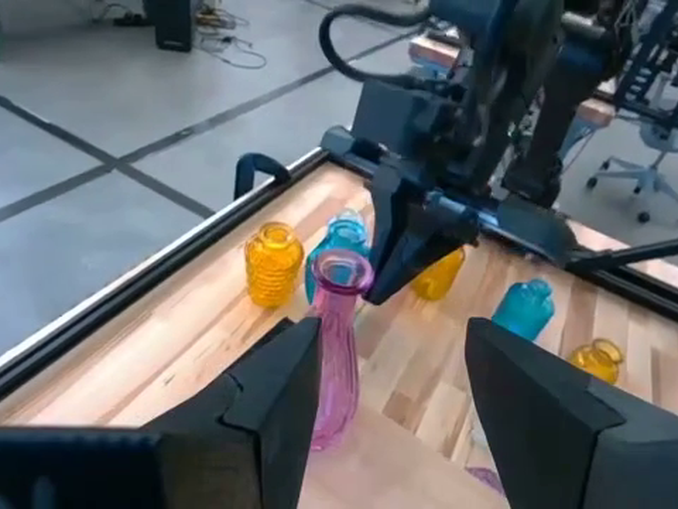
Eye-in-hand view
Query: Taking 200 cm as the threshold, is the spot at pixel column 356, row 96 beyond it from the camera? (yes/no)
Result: Yes
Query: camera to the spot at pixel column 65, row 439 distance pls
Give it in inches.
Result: Approx. 1.4 in
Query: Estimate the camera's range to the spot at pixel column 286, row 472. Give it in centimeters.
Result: Approx. 7.4 cm
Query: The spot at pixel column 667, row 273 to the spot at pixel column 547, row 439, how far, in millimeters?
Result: Approx. 961 mm
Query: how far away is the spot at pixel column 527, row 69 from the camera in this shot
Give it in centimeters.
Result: Approx. 25.6 cm
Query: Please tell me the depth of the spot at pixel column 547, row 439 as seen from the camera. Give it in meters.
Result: Approx. 0.070 m
